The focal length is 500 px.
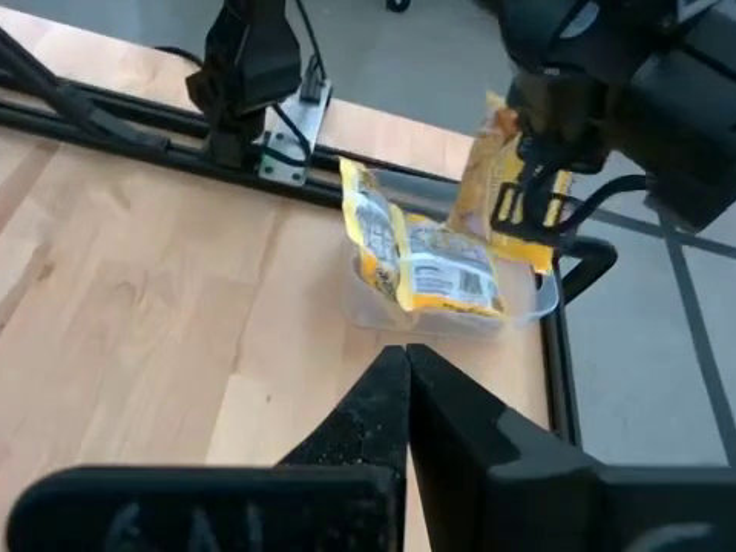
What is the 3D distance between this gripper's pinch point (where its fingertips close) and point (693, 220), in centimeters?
17.6

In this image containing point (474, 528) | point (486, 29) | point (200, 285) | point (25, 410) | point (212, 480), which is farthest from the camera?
point (486, 29)

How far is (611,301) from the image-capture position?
175.8cm

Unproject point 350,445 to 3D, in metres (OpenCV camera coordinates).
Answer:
(-0.002, 0.021, 0.062)

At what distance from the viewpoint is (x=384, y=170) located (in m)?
0.58

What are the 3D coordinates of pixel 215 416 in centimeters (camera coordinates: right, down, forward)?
(-12.5, 11.5, 40.0)

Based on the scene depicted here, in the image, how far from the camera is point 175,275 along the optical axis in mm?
459

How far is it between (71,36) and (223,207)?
32.0 cm

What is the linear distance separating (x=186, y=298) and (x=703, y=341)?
6.228ft

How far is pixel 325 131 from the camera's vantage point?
616 millimetres

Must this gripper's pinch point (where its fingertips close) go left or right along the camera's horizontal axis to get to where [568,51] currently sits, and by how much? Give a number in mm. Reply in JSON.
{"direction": "right", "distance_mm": 80}

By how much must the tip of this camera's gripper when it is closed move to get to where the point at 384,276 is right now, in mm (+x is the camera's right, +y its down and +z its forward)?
(6, -19, 297)

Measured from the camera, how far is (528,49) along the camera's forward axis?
224 millimetres

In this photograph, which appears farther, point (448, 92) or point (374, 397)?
point (448, 92)

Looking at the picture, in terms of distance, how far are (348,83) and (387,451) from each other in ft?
7.02

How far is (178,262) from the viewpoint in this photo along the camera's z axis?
467mm

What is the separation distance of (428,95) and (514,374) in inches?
72.91

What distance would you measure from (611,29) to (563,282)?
451 millimetres

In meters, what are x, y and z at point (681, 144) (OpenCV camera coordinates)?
(0.127, -0.053, 0.204)

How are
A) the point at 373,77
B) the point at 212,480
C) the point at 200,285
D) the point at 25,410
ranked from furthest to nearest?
the point at 373,77 > the point at 200,285 > the point at 25,410 > the point at 212,480

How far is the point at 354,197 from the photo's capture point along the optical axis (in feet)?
1.37

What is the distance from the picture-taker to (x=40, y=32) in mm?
584

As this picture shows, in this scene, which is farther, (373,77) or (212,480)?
(373,77)

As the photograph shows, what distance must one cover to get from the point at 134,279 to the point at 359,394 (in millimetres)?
425

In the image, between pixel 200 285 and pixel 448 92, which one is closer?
pixel 200 285

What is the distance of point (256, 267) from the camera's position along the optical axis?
0.49 m

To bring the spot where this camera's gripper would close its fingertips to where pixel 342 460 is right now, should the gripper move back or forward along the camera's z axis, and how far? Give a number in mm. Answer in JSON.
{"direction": "back", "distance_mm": 51}
